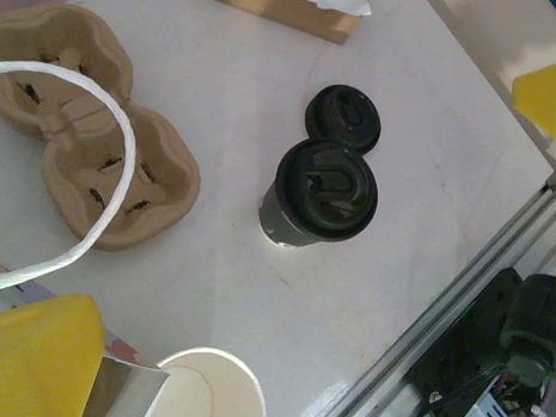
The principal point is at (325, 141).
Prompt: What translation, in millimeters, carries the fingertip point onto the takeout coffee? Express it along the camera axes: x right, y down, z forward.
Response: (-2, 7, 281)

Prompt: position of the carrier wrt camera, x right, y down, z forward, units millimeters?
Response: (-189, -13, 372)

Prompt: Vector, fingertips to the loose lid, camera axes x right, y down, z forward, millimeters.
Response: (18, -66, 433)

